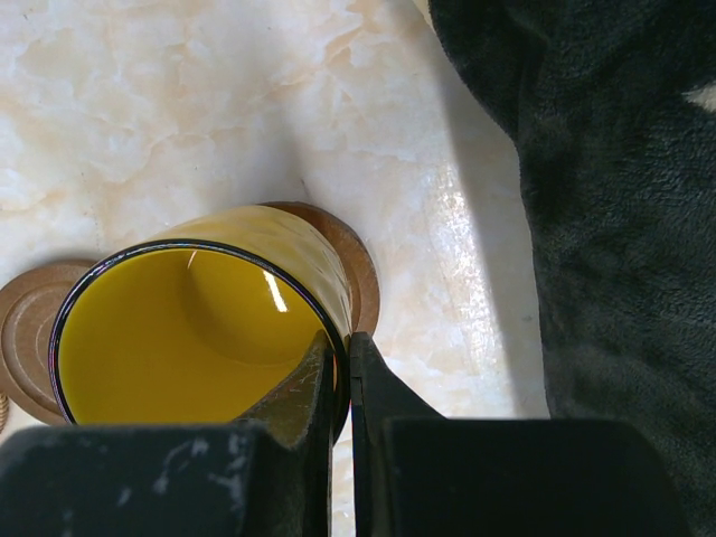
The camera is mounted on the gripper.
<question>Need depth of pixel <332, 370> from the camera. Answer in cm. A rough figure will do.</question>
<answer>10</answer>
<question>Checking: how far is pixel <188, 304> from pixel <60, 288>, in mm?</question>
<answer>101</answer>
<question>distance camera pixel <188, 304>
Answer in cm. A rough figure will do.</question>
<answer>19</answer>
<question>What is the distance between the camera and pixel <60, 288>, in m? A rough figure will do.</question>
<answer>0.24</answer>
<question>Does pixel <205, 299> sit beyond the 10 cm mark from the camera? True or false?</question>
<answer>True</answer>
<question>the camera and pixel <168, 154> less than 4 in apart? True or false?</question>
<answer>False</answer>
